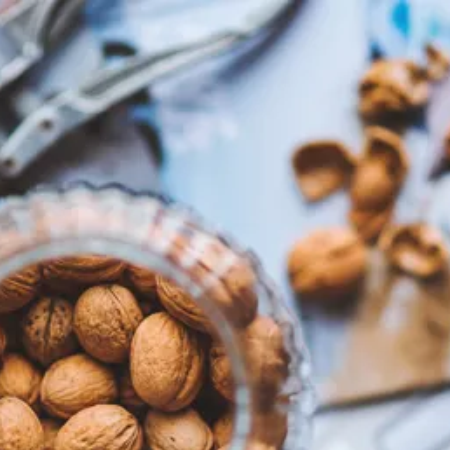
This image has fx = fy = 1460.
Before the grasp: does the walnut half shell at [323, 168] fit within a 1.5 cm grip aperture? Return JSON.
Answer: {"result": false}
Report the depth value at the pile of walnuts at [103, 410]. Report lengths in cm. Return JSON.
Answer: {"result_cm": 58.9}
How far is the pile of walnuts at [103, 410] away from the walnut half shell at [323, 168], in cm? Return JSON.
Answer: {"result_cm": 18.6}
